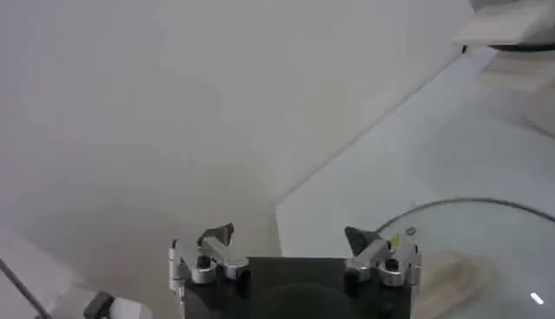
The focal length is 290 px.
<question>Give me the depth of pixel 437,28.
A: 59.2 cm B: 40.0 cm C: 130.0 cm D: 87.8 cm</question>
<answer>A: 59.2 cm</answer>
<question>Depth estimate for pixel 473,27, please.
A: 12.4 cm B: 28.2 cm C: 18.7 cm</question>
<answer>B: 28.2 cm</answer>
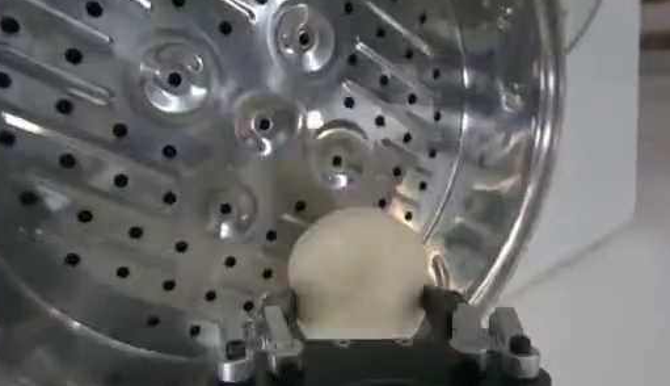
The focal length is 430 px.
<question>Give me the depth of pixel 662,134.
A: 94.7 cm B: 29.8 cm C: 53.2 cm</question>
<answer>A: 94.7 cm</answer>
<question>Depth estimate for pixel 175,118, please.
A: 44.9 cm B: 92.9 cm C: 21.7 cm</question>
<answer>C: 21.7 cm</answer>
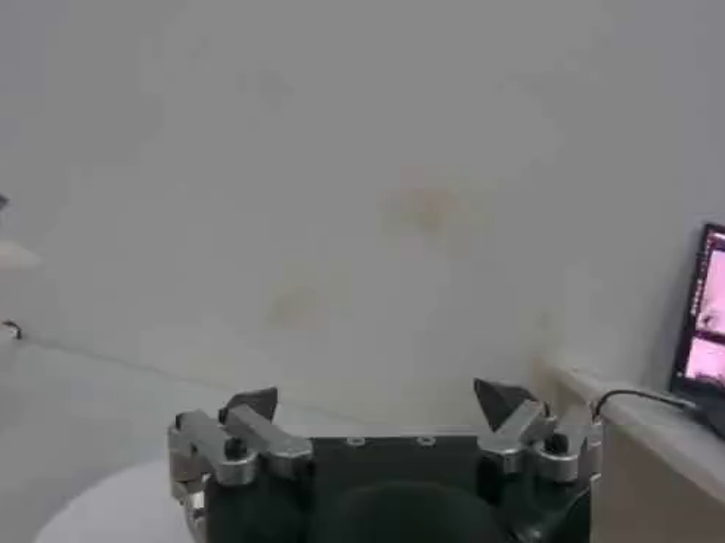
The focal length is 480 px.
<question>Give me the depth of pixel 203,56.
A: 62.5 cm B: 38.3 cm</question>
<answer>A: 62.5 cm</answer>
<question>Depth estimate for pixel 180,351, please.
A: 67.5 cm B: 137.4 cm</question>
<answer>A: 67.5 cm</answer>
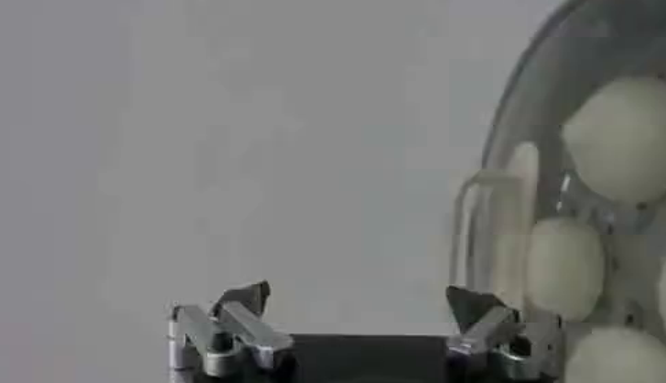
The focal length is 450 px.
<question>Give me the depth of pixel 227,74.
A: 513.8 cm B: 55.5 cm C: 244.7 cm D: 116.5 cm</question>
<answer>B: 55.5 cm</answer>
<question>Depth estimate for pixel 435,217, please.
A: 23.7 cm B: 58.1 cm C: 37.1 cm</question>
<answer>B: 58.1 cm</answer>
